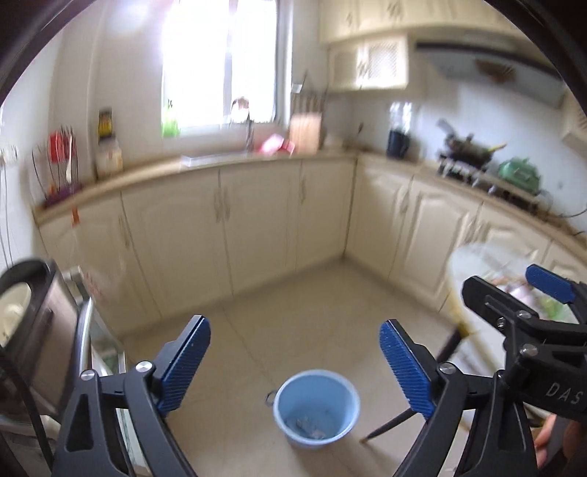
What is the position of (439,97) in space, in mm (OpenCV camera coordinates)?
(1053, -1114, 1167)

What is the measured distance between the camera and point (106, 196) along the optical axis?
0.720 m

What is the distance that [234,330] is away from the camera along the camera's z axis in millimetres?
1226

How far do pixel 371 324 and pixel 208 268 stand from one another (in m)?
0.947

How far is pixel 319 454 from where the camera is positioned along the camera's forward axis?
671 mm

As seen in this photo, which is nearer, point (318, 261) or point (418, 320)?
point (418, 320)

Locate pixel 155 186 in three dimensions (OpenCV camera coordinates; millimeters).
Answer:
(-562, -276, 829)

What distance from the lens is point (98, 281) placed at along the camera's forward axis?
0.798m

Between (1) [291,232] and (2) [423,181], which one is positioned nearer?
(2) [423,181]

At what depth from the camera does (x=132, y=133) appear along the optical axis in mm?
1035

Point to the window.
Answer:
[220, 62]

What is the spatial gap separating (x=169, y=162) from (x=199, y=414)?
1326 millimetres

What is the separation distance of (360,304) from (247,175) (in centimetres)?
100.6

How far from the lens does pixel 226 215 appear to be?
1.086 meters

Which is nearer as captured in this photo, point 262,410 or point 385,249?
point 262,410

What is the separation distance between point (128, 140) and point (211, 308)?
1157 millimetres

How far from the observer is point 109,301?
0.865m

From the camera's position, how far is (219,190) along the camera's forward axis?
101.4cm
